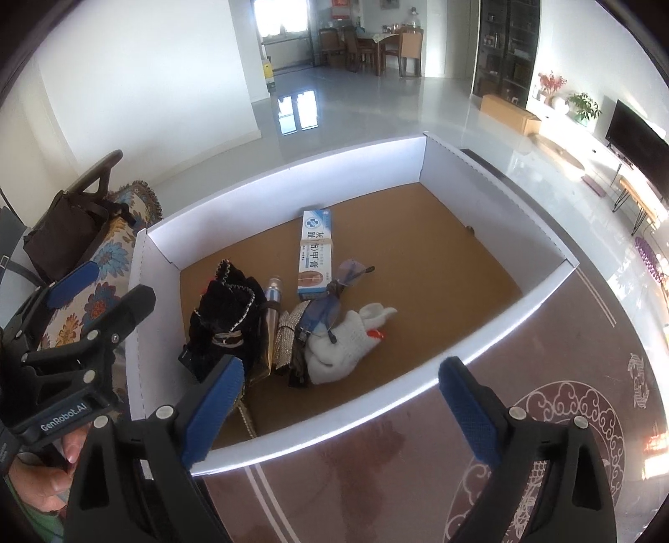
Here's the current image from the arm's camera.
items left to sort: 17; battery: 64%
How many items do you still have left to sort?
17 items
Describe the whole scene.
An open box with white walls and a brown base holds a cluster of items, including a black pouch, a blue-and-white carton and a white cloth item with a red patch. Black gripper parts with blue pads reach in from the lower edge, and a person's hand is visible at the lower left. Behind the box is a bright room with a shiny pale floor, a dining table with chairs, a dark cabinet, plants and a television.
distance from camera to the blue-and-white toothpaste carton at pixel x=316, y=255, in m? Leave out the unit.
0.322
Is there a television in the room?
Yes, there is a dark-screened television on the right side of the room.
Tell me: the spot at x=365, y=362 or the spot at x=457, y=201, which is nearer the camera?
spot at x=365, y=362
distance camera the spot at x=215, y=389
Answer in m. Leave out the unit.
0.079
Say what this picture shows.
The picture shows an open box with a few small items inside, sitting on a brown patterned tabletop in a home, with black gripper jaws in the foreground.
